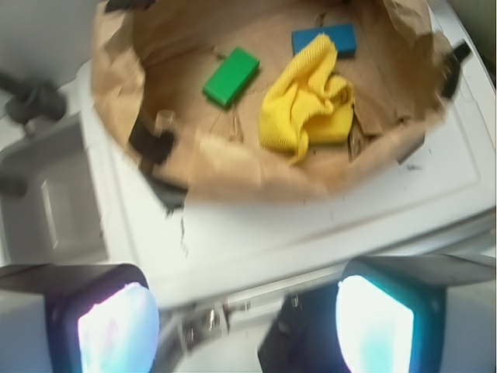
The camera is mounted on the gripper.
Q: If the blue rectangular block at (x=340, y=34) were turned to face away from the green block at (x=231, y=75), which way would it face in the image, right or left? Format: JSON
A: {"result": "right"}
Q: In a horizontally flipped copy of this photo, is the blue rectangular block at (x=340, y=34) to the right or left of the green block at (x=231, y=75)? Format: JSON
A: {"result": "left"}
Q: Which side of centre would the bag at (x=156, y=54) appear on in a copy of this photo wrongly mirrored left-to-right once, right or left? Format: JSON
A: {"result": "right"}
